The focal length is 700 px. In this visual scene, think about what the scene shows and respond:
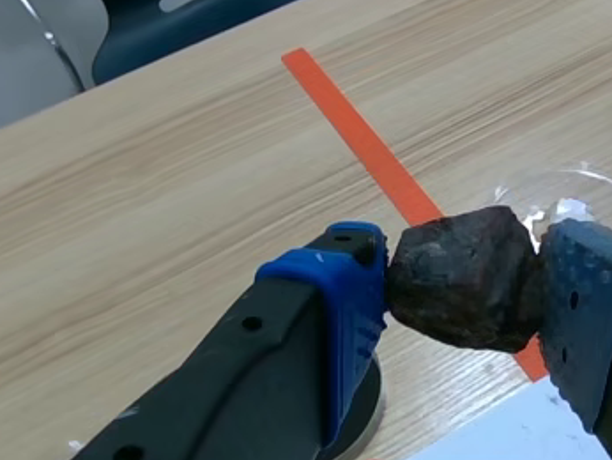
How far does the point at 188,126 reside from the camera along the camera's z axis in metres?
0.499

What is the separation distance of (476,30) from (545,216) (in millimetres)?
187

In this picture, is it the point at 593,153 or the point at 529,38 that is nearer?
the point at 593,153

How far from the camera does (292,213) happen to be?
0.423 meters

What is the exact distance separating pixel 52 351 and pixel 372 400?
0.183 m

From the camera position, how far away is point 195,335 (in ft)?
1.247

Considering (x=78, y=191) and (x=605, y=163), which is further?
(x=78, y=191)

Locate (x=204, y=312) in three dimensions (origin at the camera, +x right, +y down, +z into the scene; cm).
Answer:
(-5.4, 4.5, 39.0)

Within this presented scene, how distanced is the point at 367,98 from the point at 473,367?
0.719ft

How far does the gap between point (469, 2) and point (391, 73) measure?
97 mm

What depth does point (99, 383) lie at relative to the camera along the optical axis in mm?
375

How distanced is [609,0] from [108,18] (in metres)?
0.867

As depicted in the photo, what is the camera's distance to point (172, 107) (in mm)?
517

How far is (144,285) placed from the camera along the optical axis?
0.413 metres

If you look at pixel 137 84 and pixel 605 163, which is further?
pixel 137 84

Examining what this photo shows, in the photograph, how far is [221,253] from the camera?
414mm

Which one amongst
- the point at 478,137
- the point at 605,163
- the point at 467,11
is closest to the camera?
the point at 605,163

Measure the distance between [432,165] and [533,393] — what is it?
0.163 meters

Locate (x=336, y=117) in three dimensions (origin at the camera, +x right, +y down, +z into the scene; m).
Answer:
(0.022, -0.075, 0.471)

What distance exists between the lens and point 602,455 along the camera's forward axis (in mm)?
285

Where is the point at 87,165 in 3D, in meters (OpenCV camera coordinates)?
(-0.146, -0.043, 0.495)

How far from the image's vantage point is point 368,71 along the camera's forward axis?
19.51 inches

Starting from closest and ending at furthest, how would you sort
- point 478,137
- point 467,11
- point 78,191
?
point 478,137, point 78,191, point 467,11
